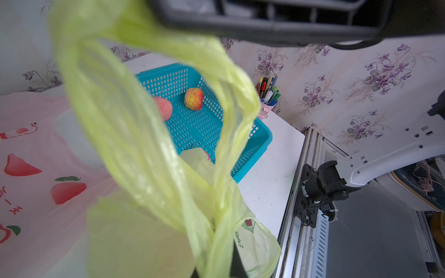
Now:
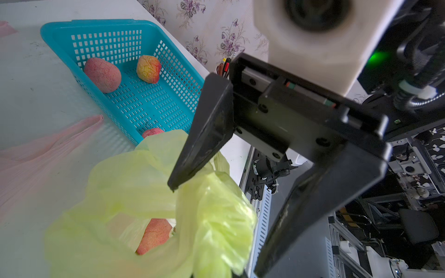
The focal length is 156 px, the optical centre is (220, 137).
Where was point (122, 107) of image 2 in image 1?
[173, 133]
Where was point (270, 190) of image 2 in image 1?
[326, 217]
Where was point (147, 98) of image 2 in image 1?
[192, 123]
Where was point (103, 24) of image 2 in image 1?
[160, 70]
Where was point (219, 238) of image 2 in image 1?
moved
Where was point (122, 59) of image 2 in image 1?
[173, 94]
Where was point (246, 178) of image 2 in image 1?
[294, 201]
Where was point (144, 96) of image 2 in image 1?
[190, 122]
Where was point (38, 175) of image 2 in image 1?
[115, 189]
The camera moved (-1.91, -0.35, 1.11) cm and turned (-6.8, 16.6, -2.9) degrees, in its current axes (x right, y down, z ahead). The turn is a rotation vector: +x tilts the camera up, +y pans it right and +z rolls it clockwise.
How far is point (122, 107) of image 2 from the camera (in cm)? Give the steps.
Match in image 1: (173, 133)
Lens distortion: small
With the camera's turn undone = (173, 133) rotated by (6.8, -16.6, 2.9) degrees = (117, 108)
Disparity in x = 117 - 122 = -5 px, too small to triangulate
Estimated depth ≈ 39.0 cm
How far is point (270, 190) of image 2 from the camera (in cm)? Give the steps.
Match in image 1: (326, 217)
Lens distortion: small, but non-square pixels can throw off triangulation
Estimated depth ≈ 57.3 cm
